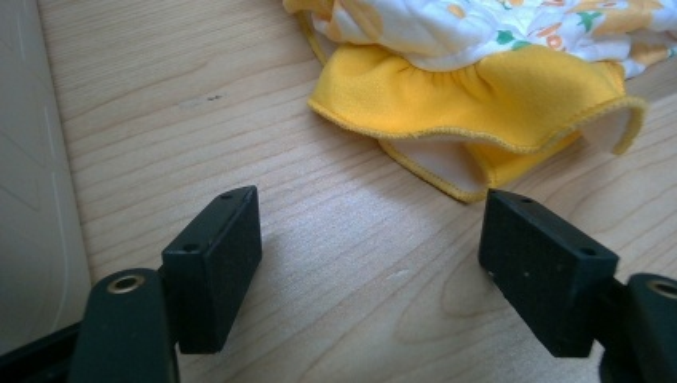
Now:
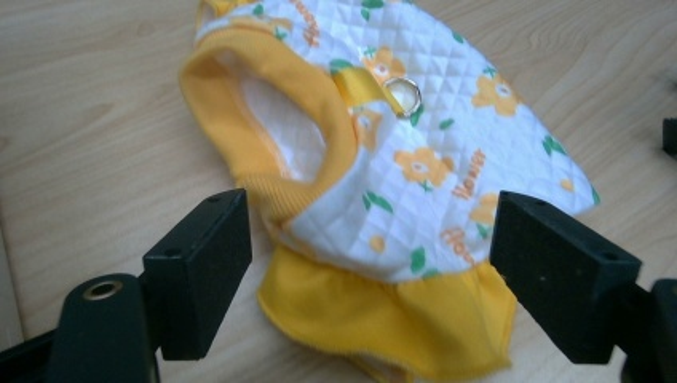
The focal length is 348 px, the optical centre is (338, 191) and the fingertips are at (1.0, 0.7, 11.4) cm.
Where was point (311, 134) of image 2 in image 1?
out of view
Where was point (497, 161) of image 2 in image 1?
out of view
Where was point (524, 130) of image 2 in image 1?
out of view
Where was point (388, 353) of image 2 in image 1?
[471, 128]
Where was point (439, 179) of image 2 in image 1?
[520, 0]
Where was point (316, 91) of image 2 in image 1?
out of view
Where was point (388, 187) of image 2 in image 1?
out of view
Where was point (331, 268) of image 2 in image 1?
[398, 55]
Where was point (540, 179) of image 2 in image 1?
out of view
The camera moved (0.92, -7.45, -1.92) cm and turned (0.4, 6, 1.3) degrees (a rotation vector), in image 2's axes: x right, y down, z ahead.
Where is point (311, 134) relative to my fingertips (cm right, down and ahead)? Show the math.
In image 1: out of view, so can't triangulate
Depth ≈ 16.5 cm
Right of the camera = (x − centre x) × depth ÷ focal length = (311 − 338) × 16.5 ÷ 348 = -1.3 cm
Down from the camera = (y − centre y) × depth ÷ focal length = (134 − 191) × 16.5 ÷ 348 = -2.7 cm
From the fingertips = (right, down, depth) − fingertips = (-1.3, -2.7, 16.5) − (1.0, 0.7, 11.4) = (-2.3, -3.4, 5.1) cm
Would closing now pinch that exact spot? no
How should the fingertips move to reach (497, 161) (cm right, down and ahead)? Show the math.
In image 1: out of view, so can't triangulate
Depth ≈ 16.6 cm
Right of the camera = (x − centre x) × depth ÷ focal length = (497 − 338) × 16.6 ÷ 348 = 7.6 cm
Down from the camera = (y − centre y) × depth ÷ focal length = (161 − 191) × 16.6 ÷ 348 = -1.4 cm
From the fingertips = (right, down, depth) − fingertips = (7.6, -1.4, 16.6) − (1.0, 0.7, 11.4) = (6.6, -2.1, 5.2) cm
Would closing now pinch that exact spot? no
